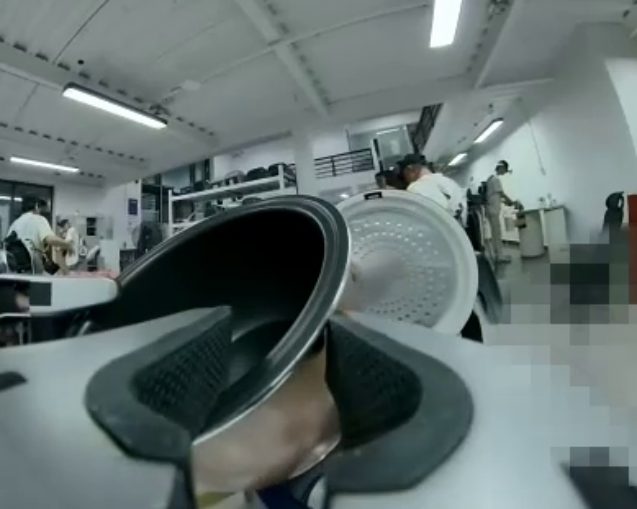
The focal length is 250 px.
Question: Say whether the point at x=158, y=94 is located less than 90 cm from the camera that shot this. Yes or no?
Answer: no

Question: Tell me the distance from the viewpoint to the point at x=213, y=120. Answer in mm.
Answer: Around 2835 mm.

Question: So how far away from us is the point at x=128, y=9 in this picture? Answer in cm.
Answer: It's about 84.8 cm away.

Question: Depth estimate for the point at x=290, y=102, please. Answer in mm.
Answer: Looks like 2723 mm.

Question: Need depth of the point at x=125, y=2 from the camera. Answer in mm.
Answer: Estimated at 784 mm.

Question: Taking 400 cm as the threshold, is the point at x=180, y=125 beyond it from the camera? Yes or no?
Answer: no

